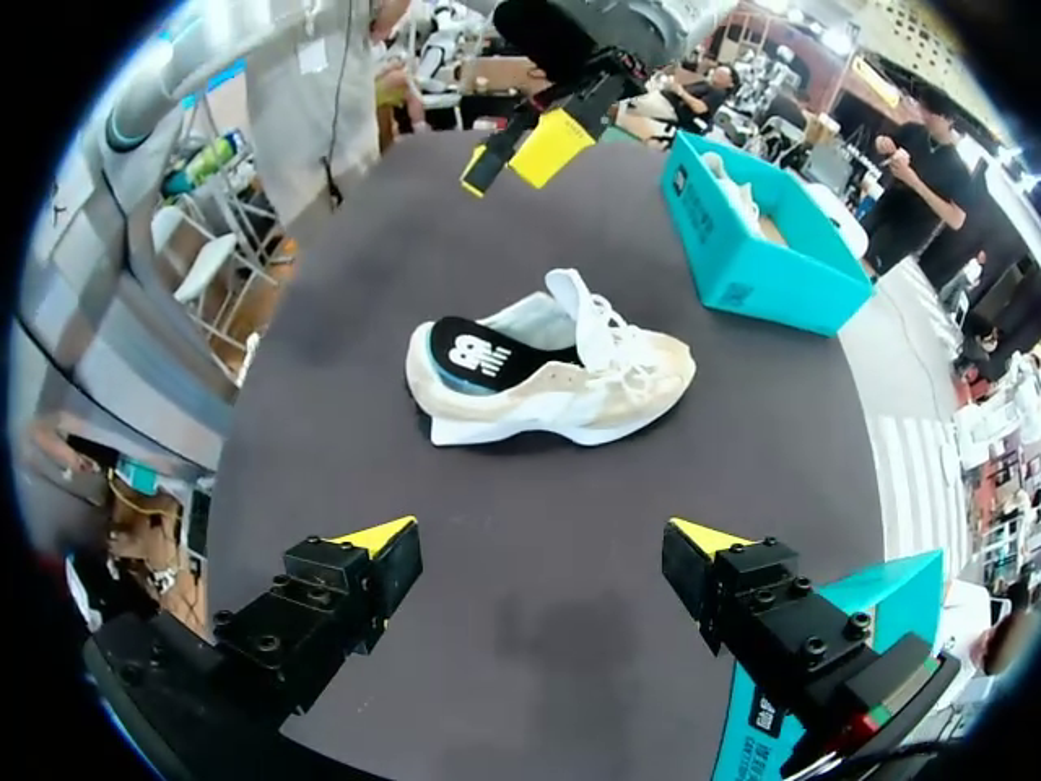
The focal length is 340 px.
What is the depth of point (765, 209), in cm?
58.1
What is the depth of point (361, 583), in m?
0.066
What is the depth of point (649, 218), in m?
0.531
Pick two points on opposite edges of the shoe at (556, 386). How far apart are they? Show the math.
Physical size ~ 14.8 cm
Opposite edges: (521, 300), (580, 445)
Size in the image = sqrt((580 - 521)**2 + (445 - 300)**2) = 157 px
